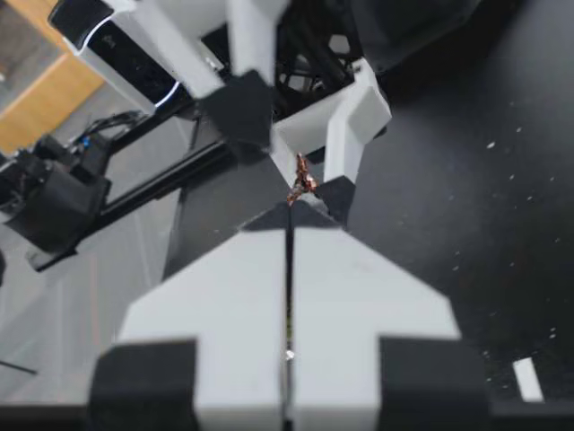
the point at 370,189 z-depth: 0.48 m
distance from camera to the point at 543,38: 0.47 m
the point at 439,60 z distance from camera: 0.54 m
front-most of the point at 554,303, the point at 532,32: the point at 554,303
